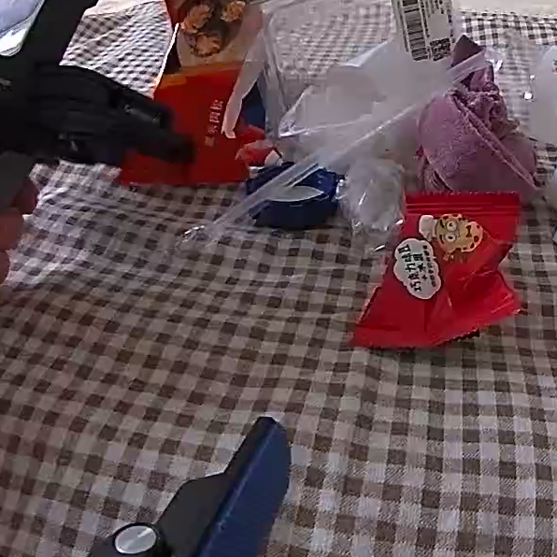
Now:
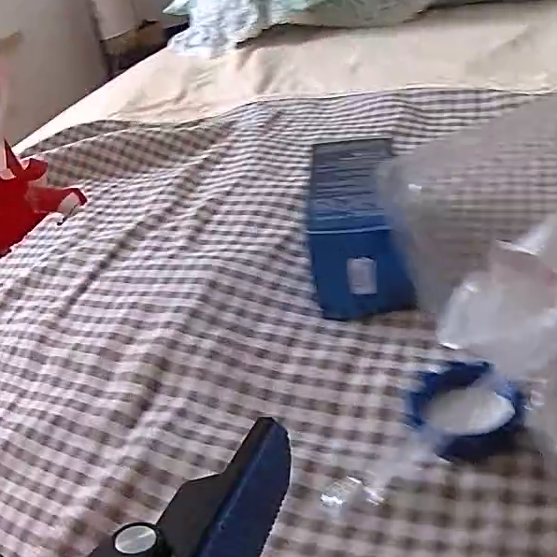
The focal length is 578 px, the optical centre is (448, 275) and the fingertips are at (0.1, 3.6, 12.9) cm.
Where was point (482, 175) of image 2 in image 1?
[324, 28]
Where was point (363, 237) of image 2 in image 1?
[219, 81]
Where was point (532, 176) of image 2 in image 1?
[365, 30]
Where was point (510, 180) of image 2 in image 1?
[347, 34]
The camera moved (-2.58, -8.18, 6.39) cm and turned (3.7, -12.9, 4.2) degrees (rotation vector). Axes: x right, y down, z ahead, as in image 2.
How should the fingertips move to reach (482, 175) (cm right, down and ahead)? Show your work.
Match in image 1: (324, 28)
Lens distortion: too large to triangulate
Estimated depth ≈ 26.9 cm
Right of the camera = (x - centre x) × depth / focal length = (482 - 448) × 26.9 / 578 = 1.6 cm
Down from the camera = (y - centre y) × depth / focal length = (175 - 275) × 26.9 / 578 = -4.7 cm
From the fingertips = (right, down, depth) - fingertips = (1.6, -4.7, 26.9) - (0.1, 3.6, 12.9) = (1.5, -8.3, 14.0) cm
Is that point where the fingertips would close? no
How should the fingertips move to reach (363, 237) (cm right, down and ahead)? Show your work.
Match in image 1: (219, 81)
Lens distortion: too large to triangulate
Estimated depth ≈ 30.3 cm
Right of the camera = (x - centre x) × depth / focal length = (363 - 448) × 30.3 / 578 = -4.5 cm
Down from the camera = (y - centre y) × depth / focal length = (237 - 275) × 30.3 / 578 = -2.0 cm
From the fingertips = (right, down, depth) - fingertips = (-4.5, -2.0, 30.3) - (0.1, 3.6, 12.9) = (-4.6, -5.6, 17.4) cm
Is that point where the fingertips would close? no
